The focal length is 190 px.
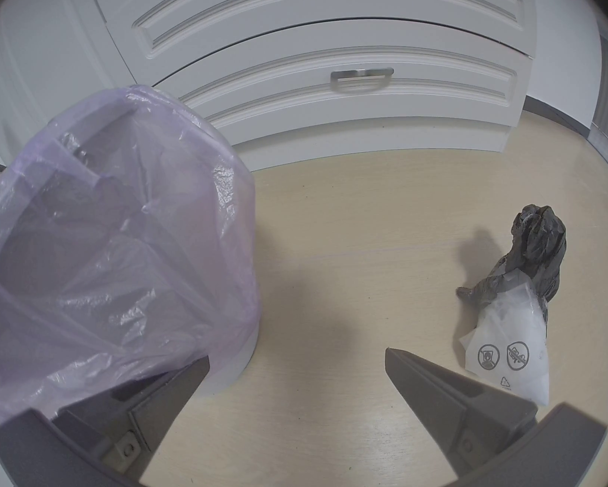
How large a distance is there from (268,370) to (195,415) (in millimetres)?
117

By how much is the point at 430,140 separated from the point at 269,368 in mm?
514

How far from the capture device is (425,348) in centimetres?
17.4

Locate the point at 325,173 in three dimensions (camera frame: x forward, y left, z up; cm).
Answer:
(38.2, -4.4, 14.2)

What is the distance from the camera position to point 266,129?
34.6 cm

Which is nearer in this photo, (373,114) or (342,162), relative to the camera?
(373,114)

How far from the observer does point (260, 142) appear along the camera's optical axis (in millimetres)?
373

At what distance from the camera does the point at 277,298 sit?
24.6 centimetres

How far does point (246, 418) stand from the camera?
0.159 m

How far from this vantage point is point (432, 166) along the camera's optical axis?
0.336 meters

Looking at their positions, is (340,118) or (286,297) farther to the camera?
(340,118)

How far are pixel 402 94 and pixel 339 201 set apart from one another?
0.783 ft

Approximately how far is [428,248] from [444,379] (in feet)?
0.776

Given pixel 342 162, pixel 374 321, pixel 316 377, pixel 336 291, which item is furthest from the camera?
pixel 342 162

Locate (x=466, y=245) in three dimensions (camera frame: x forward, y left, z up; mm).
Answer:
(236, -239, 0)

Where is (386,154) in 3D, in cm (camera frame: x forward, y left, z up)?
(38.3, -17.9, 19.2)

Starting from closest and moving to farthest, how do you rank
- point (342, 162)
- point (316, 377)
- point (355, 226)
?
point (316, 377) < point (355, 226) < point (342, 162)

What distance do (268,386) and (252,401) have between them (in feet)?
0.091

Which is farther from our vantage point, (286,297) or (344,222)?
(344,222)

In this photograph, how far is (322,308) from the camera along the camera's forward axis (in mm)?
228

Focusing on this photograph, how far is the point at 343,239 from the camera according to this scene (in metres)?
0.281

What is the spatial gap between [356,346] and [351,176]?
0.298 m

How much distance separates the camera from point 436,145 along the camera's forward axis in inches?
14.30
